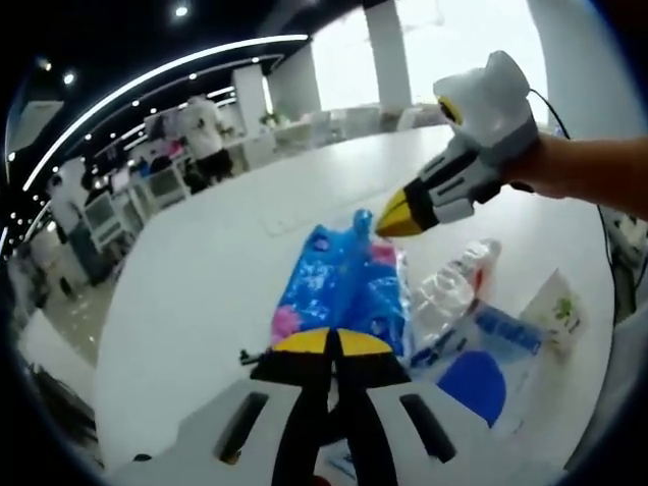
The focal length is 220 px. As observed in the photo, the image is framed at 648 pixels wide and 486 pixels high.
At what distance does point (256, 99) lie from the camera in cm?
436.5

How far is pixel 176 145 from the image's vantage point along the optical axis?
2251 millimetres

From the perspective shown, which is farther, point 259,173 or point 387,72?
point 387,72

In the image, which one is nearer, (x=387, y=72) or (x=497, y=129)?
(x=497, y=129)

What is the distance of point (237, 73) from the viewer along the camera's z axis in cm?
380.4

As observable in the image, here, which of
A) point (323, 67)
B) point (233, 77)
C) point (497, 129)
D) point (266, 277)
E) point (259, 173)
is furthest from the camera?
point (233, 77)

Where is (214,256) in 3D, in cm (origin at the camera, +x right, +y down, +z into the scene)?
(-21.4, 2.6, 38.3)

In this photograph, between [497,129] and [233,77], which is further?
[233,77]

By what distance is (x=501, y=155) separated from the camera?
104 mm

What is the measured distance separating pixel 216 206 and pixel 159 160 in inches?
70.33

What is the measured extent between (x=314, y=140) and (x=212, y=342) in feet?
8.377

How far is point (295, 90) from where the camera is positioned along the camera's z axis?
165.57 inches

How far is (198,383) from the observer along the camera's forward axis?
0.582ft

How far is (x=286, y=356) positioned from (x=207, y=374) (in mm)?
191

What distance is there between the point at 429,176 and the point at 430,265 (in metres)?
0.135

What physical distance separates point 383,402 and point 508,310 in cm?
23.5

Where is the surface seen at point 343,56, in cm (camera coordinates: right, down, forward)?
(30.8, -322.3, 269.9)

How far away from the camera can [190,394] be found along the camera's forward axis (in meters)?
0.164

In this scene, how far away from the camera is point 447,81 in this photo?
11.0 centimetres

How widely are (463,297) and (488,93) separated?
7.02 inches

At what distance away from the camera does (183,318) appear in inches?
10.32

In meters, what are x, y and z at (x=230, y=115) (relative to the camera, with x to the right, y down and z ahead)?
(-2.390, -3.189, 4.412)

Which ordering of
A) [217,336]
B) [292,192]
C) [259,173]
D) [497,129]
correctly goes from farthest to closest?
1. [259,173]
2. [292,192]
3. [217,336]
4. [497,129]
